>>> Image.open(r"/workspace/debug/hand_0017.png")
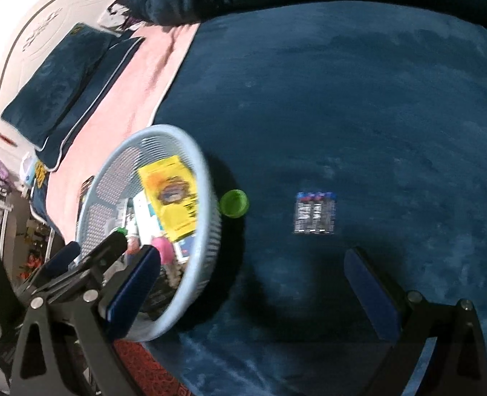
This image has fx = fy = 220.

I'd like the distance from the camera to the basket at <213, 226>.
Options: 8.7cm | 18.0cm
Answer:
18.0cm
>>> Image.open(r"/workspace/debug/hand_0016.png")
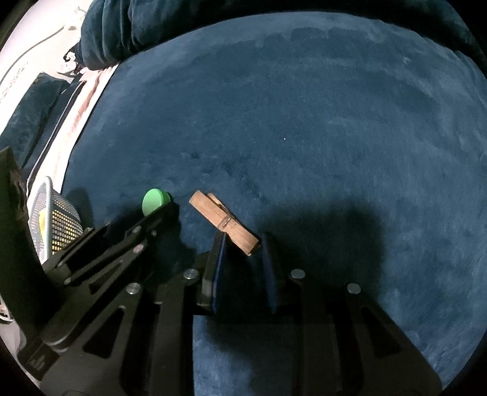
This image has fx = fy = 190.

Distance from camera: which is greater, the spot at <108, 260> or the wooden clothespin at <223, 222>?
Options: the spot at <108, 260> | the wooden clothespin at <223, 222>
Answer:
the wooden clothespin at <223, 222>
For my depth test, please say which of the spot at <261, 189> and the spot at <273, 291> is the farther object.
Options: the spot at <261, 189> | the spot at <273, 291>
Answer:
the spot at <261, 189>
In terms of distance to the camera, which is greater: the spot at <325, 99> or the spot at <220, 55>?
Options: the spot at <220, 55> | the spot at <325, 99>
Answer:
the spot at <220, 55>
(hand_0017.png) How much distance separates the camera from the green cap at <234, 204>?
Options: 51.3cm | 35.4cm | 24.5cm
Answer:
24.5cm
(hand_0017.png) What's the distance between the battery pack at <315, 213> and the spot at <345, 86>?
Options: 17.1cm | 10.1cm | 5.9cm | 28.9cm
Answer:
17.1cm
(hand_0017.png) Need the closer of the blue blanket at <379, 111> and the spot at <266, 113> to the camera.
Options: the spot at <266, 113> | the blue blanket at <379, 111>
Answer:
the blue blanket at <379, 111>
